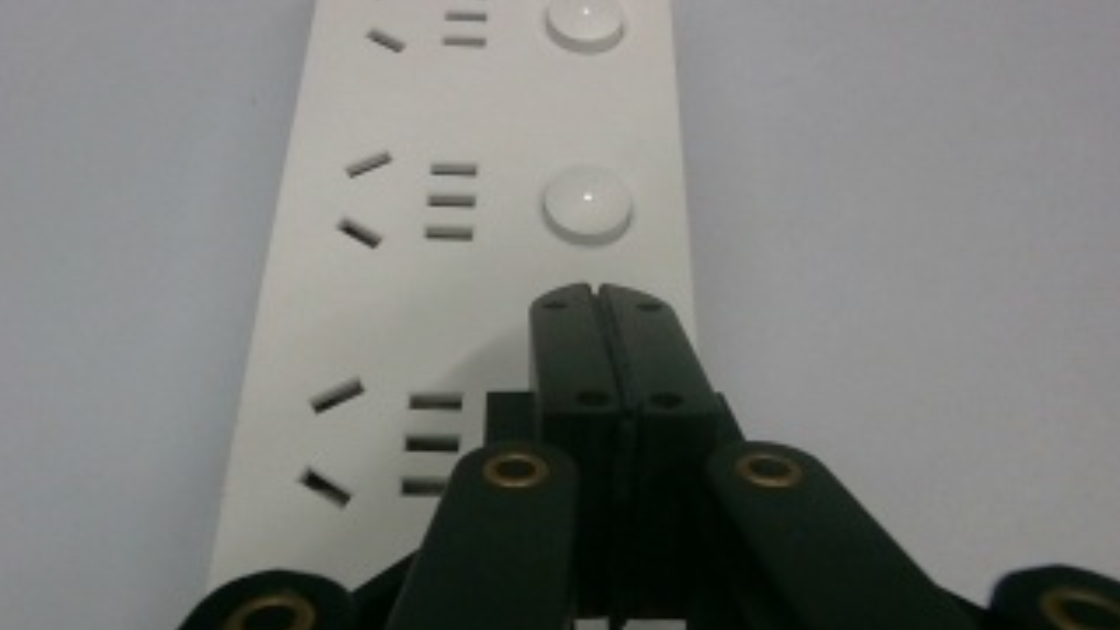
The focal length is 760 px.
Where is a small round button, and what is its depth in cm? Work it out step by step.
Position in the image: (586, 15)
Endpoints: (547, 19), (624, 19)
Size in the image = 624 - 547 = 77 px
True size ≈ 1.5 cm
Distance from the camera = focal length * true size / size in the image = 760 * 1.5 / 77 = 14.8 cm
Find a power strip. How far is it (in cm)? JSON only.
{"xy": [484, 190], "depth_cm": 12.8}
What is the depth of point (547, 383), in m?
0.087
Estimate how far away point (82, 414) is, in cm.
13.8
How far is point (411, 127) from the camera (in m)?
0.133
